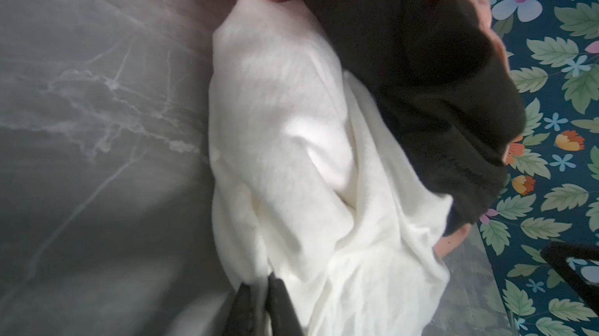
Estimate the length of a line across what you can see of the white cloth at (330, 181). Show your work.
Actual size ≈ 9.2 cm
Edge pixels: (222, 264), (392, 135)
Size in pixels = √((392 - 222)² + (264 - 135)²) = 213 px
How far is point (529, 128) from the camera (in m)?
0.506
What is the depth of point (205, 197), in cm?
11.4
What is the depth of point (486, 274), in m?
0.499
